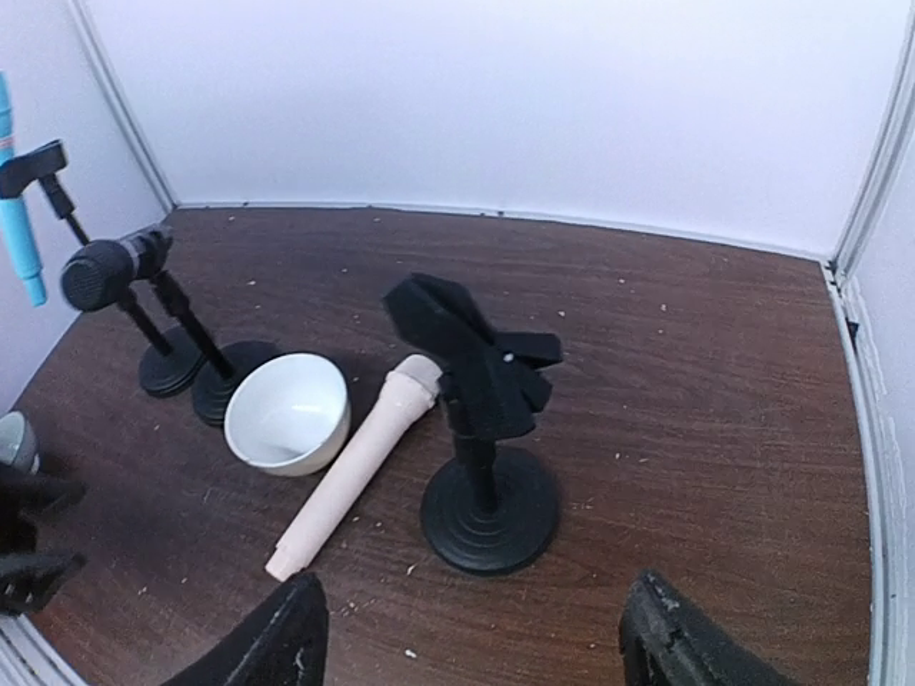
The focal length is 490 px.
Moving forward 67 centimetres, would the gripper's fingertips stop short of the cream microphone at x=408, y=393?
[A] Yes
[B] No
Answer: B
Left or right: which way does the black microphone at x=103, y=267 travel to reach the white bowl at x=288, y=415 in this shot?
[A] right
[B] left
Answer: A
Which horizontal direction does the cream microphone at x=408, y=393 take toward the black microphone at x=103, y=267 in this image, right or left?
[A] right
[B] left
Answer: B
The white bowl at x=288, y=415 is fixed. To meet it, should the black microphone at x=103, y=267 go farther from the camera or closer to the camera? Choose one of those two.
[A] farther
[B] closer
Answer: A
As seen in this image, should the gripper go up or down to move toward the black microphone at x=103, y=267?
[A] down
[B] up
Answer: B
